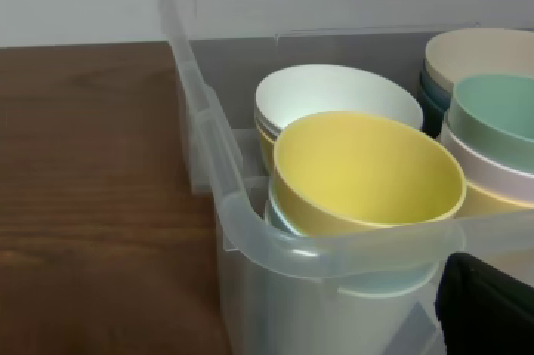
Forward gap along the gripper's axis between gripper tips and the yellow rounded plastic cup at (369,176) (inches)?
4.6 in
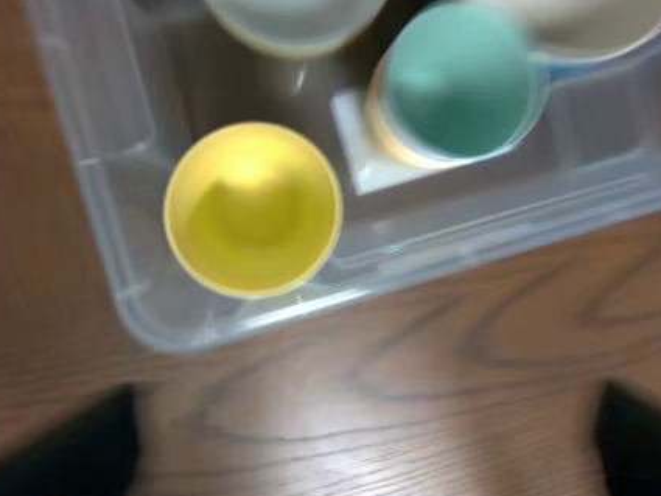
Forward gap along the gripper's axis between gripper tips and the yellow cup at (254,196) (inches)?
6.3 in
